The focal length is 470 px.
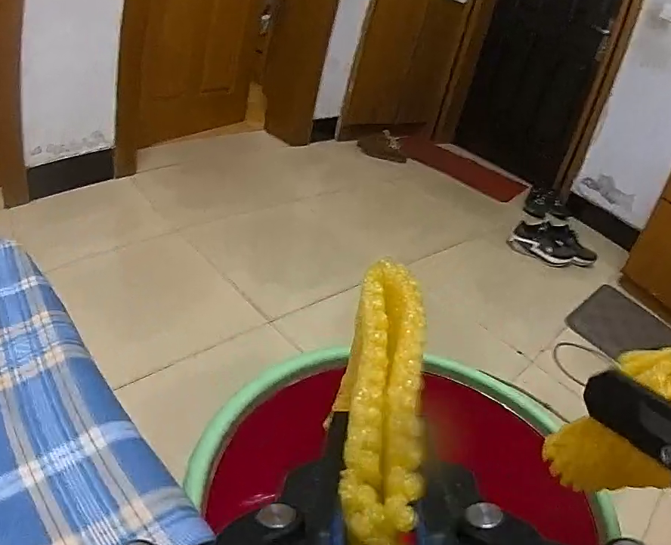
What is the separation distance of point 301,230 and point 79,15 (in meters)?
1.081

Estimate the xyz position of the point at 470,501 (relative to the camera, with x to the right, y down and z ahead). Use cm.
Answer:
(2.4, 4.1, 7.4)

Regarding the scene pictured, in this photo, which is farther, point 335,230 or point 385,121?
point 385,121

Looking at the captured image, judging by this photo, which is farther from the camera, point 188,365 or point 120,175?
point 120,175

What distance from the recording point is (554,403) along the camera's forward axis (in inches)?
40.68

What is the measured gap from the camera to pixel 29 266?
0.981 feet

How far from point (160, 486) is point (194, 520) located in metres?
0.023

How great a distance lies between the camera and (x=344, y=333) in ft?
3.737

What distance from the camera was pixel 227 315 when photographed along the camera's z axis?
3.672 feet

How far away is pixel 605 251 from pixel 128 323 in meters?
1.964

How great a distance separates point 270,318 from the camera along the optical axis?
114.2cm

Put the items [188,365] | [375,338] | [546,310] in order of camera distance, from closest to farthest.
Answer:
[375,338] → [188,365] → [546,310]

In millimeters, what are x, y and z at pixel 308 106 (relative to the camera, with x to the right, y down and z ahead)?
(-140, -792, 2131)

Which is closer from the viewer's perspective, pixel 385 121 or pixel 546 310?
pixel 546 310

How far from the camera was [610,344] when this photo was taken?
4.196 feet

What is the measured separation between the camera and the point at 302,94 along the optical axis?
2.085 meters

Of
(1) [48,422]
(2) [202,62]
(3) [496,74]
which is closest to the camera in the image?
(1) [48,422]

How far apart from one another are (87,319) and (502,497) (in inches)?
40.57

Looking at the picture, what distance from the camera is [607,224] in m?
2.056

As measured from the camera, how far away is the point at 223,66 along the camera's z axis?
205.1cm

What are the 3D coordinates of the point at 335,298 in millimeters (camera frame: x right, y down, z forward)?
(1, 71, 1252)

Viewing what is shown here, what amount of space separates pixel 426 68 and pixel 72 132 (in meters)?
1.866

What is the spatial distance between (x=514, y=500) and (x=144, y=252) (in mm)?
1222
